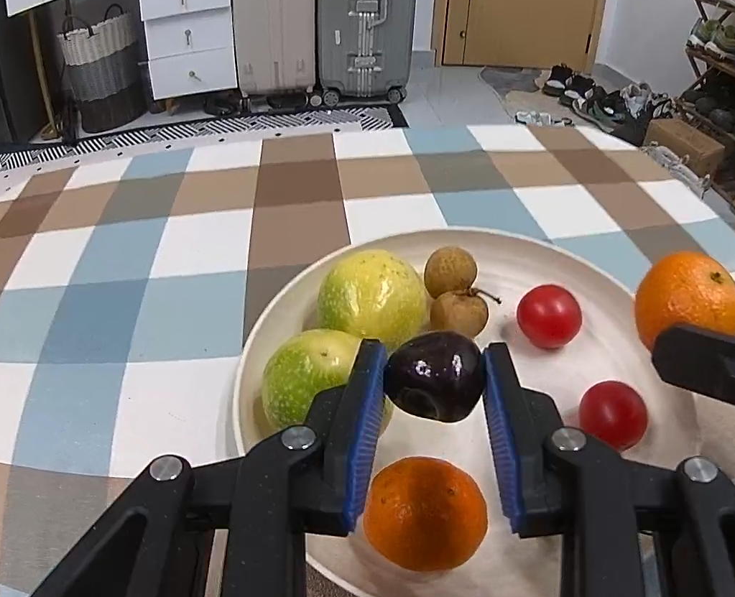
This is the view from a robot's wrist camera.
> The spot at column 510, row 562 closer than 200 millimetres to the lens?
yes
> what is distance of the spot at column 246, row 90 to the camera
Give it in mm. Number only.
1438
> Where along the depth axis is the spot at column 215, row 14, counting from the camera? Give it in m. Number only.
1.217
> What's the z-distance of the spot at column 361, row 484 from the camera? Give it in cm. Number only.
8.3
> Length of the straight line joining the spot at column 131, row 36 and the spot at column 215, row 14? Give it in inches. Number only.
15.3
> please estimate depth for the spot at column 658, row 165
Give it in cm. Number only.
35.9
